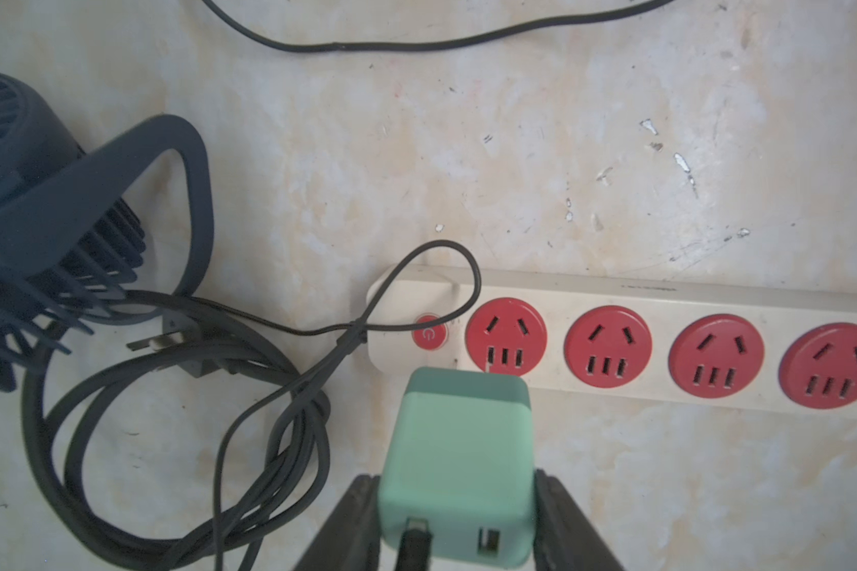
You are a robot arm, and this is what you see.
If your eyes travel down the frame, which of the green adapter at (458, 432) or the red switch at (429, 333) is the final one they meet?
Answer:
the green adapter
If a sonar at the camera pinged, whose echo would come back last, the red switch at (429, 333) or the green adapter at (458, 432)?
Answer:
the red switch
